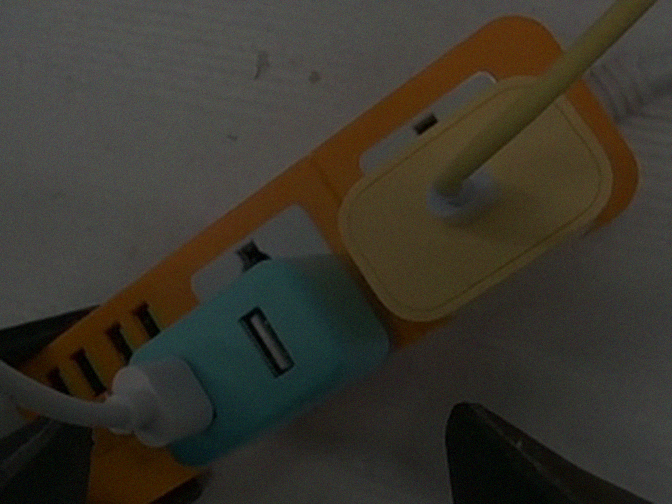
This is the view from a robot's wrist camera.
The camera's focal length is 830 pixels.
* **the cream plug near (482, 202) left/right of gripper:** right
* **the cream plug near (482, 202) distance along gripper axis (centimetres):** 2
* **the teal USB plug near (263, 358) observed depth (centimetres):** 15
